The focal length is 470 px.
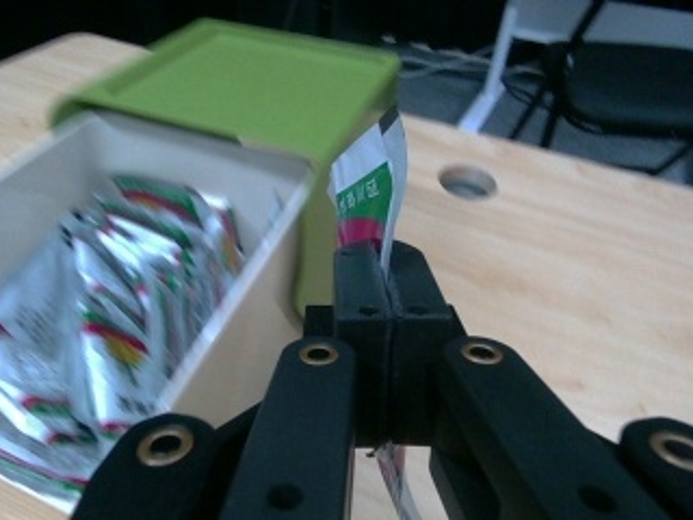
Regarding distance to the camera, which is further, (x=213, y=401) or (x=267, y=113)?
(x=267, y=113)

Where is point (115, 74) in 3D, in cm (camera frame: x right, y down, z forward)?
(-12.2, -9.8, 24.2)

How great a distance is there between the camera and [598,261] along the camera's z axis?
0.35 metres

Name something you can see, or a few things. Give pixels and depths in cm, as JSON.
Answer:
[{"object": "green lid", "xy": [237, 83], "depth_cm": 24.9}]

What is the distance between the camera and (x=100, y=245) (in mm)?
231

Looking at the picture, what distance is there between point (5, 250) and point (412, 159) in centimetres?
32.4

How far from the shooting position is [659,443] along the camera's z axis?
0.06 meters

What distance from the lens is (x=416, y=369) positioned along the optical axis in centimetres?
8.0

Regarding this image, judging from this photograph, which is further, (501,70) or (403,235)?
(501,70)

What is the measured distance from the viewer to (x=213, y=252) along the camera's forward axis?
0.23 m

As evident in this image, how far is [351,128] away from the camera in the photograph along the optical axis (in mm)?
224

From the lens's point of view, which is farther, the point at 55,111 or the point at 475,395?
the point at 55,111

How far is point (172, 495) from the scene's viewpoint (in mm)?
50

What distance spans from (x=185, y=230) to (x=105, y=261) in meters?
0.04

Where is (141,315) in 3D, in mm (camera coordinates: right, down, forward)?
(-92, 25, 208)

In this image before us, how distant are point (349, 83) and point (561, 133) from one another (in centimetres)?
166.4

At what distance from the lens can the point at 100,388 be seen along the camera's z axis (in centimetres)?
18.6

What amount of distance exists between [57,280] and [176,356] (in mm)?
90
